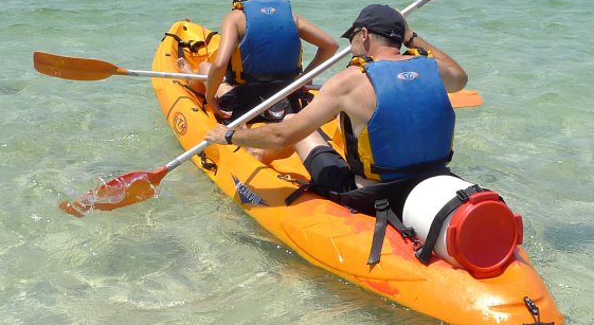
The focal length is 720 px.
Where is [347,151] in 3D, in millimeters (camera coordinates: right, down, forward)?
(233, -49, 3289)

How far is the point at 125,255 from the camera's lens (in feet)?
12.2

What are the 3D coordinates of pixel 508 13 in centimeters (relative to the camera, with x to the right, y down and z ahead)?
(313, -220, 1056)

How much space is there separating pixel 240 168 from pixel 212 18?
238 inches

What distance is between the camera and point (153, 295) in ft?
11.1

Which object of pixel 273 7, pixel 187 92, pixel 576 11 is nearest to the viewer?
pixel 273 7

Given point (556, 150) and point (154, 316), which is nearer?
point (154, 316)

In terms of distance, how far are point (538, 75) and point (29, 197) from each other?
5.21m

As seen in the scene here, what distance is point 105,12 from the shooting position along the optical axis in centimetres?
978

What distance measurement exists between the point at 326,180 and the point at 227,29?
1360 mm

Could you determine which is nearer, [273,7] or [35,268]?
[35,268]

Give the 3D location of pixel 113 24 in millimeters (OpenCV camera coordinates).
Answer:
(-2338, -1757, 9186)

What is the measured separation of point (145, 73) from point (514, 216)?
2760mm

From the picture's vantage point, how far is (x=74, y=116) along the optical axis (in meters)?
5.84

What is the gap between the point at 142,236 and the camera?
393 cm

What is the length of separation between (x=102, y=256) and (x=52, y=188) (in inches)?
39.7

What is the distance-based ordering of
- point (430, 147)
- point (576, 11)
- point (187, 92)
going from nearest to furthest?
point (430, 147)
point (187, 92)
point (576, 11)

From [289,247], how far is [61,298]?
3.67 feet

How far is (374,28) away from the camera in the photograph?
3.11m

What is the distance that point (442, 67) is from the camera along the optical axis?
11.2 feet

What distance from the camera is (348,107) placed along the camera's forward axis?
3.08 metres

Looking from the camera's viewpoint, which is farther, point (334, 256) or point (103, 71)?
point (103, 71)

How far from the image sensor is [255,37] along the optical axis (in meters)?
4.43
